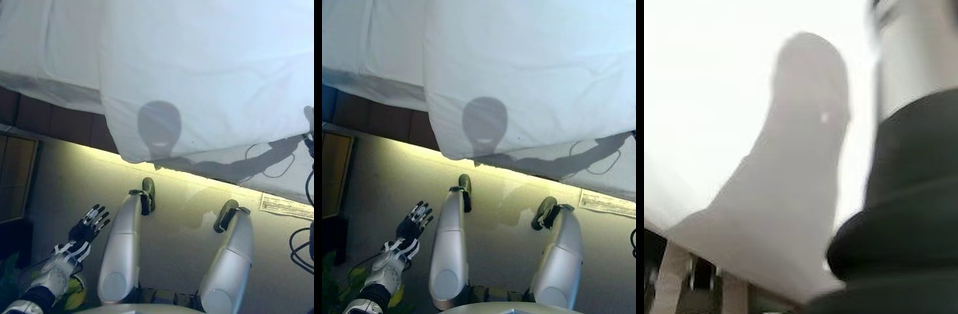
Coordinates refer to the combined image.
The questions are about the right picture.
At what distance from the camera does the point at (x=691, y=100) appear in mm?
125 mm
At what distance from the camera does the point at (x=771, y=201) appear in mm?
131 mm
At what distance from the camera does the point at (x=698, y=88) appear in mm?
127 mm
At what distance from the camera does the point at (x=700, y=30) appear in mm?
130 mm
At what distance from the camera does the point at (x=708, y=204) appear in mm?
125 mm
